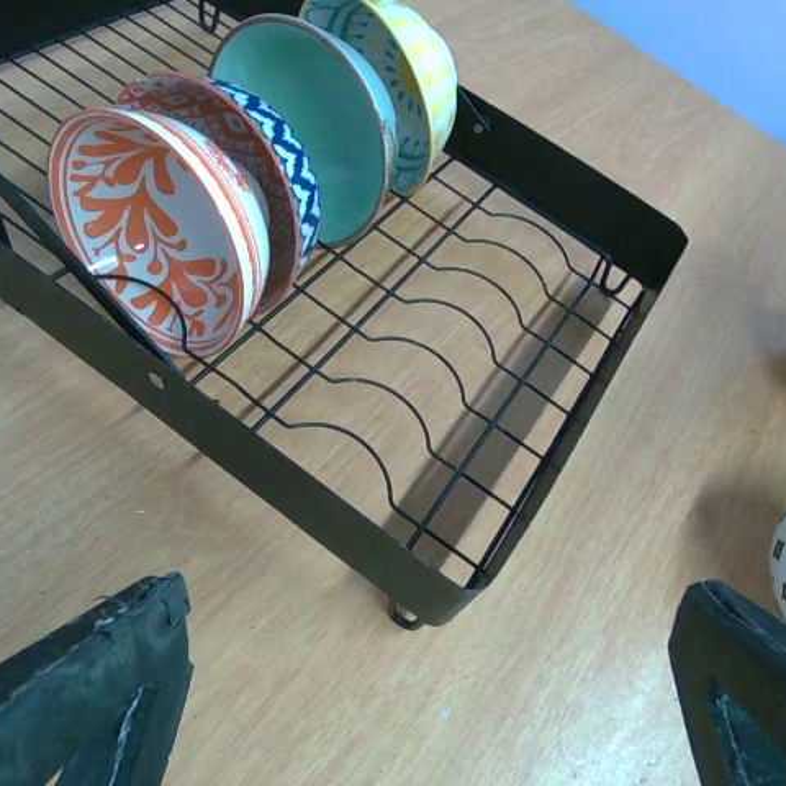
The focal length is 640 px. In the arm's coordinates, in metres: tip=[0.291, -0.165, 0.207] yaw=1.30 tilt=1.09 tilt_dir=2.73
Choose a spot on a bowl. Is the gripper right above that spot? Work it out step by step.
Bowl: at (158, 212)
Where the gripper would land: (302, 753)
Gap right in the picture ≈ -0.108 m
Gap up in the picture ≈ 0.229 m
Picture right, in the arm's axes = (cos(yaw), sin(yaw)) = (cos(1.30), sin(1.30)) = (0.267, 0.964)
Picture up, in the arm's axes = (-sin(yaw), cos(yaw)) = (-0.964, 0.267)
Move = gap right · picture right + gap up · picture up = -0.108 · (0.267, 0.964) + 0.229 · (-0.964, 0.267) = (-0.250, -0.043) m
Goal = tip + move = (0.291, -0.165) + (-0.250, -0.043) = (0.041, -0.208) m
Distance to move = √((-0.250)² + (-0.043)²) = 0.254 m
Lined up (within 0.02 m)? 0.254 ≥ 0.02, so no
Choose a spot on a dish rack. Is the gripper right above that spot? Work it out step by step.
Dish rack: at (408, 405)
Where the gripper would land: (302, 753)
Gap right in the picture ≈ 0.034 m
Gap up in the picture ≈ 0.167 m
Picture right, in the arm's axes = (cos(yaw), sin(yaw)) = (cos(1.30), sin(1.30)) = (0.267, 0.964)
Picture up, in the arm's axes = (-sin(yaw), cos(yaw)) = (-0.964, 0.267)
Move = gap right · picture right + gap up · picture up = 0.034 · (0.267, 0.964) + 0.167 · (-0.964, 0.267) = (-0.152, 0.077) m
Goal = tip + move = (0.291, -0.165) + (-0.152, 0.077) = (0.139, -0.088) m
Distance to move = √((-0.152)² + 0.077²) = 0.170 m
Lined up (within 0.02 m)? 0.170 ≥ 0.02, so no
